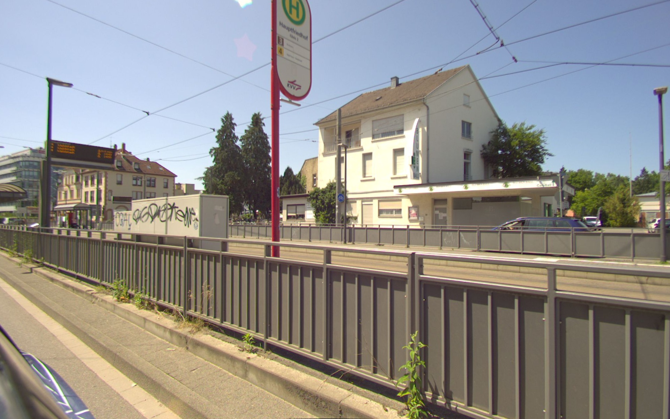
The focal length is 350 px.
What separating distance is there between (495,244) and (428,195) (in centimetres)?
1356

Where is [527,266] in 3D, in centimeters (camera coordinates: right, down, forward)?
(523, 151, 921)

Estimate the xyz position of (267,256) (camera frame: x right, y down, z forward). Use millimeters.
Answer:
(-2457, 1856, 13745)

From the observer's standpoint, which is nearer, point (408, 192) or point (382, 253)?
point (382, 253)

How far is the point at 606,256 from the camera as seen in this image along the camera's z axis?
10.3 m

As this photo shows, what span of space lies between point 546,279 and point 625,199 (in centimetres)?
6467

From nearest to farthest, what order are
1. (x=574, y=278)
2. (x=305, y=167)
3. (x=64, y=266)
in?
(x=64, y=266)
(x=574, y=278)
(x=305, y=167)

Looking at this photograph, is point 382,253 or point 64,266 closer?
point 64,266

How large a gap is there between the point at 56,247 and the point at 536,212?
1073 inches

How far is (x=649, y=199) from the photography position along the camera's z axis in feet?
235

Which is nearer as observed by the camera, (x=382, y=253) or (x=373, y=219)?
(x=382, y=253)

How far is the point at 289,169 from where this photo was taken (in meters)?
51.5

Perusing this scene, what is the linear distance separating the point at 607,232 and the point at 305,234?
41.3 feet

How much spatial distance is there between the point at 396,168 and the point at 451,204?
17.3ft

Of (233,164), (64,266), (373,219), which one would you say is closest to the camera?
(64,266)

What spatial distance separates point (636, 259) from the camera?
32.3ft

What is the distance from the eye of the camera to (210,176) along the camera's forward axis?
48176 millimetres

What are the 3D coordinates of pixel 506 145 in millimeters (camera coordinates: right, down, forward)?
(14838, -5165, 29252)

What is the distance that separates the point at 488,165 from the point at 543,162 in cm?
428

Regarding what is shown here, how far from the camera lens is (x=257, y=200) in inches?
1974

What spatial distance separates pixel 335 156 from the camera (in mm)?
31486

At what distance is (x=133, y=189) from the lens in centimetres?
7545

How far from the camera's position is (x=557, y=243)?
11105 millimetres
